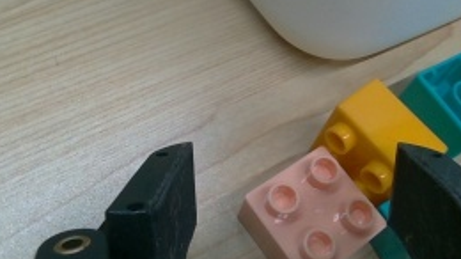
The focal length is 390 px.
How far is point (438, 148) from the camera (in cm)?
11.5
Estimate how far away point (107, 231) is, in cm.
7.0
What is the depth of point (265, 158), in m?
0.14
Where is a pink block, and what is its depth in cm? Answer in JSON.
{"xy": [311, 219], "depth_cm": 11.2}
